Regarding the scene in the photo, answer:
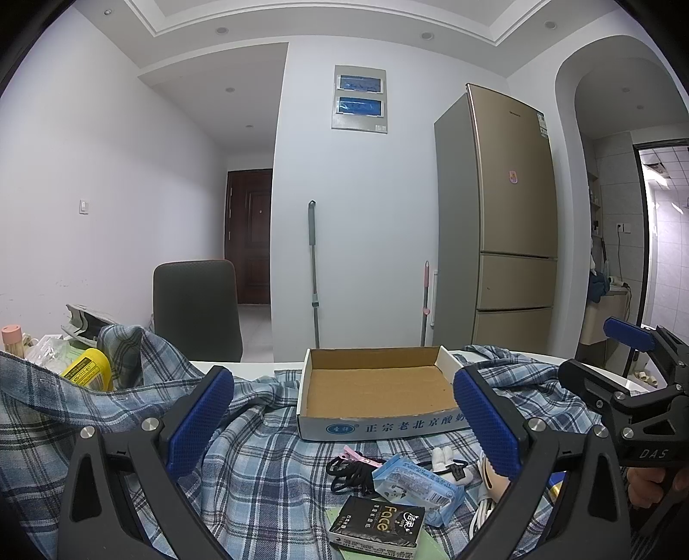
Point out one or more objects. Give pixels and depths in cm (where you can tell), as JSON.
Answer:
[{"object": "tall fridge", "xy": [500, 223], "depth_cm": 97.6}, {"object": "blue plaid shirt", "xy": [266, 465], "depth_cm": 22.7}, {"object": "dark chair", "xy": [195, 309], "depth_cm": 93.4}, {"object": "yellow container", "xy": [88, 371]}, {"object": "black Face packet", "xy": [377, 523]}, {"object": "pink-capped jar", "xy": [13, 340]}]

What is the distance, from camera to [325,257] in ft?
4.73

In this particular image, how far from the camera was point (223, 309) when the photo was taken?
1016mm

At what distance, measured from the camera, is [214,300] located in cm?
97.5

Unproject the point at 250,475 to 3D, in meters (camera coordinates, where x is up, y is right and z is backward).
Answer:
(-0.187, -0.095, -0.208)

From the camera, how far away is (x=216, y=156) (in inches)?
125.56

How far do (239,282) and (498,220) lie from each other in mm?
3823

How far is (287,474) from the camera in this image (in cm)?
20.9

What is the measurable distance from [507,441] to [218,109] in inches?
126.00

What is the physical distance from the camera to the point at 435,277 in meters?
1.51

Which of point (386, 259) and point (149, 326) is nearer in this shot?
point (386, 259)

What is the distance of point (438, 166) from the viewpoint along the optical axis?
136.9 cm

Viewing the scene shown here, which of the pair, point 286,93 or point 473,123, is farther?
point 286,93

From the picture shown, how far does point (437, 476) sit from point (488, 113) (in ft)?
4.40

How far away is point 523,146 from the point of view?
3.002 ft

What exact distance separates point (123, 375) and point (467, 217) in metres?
1.29

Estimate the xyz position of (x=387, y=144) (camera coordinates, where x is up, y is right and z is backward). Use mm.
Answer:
(848, 251, -1362)

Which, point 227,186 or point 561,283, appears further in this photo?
point 227,186
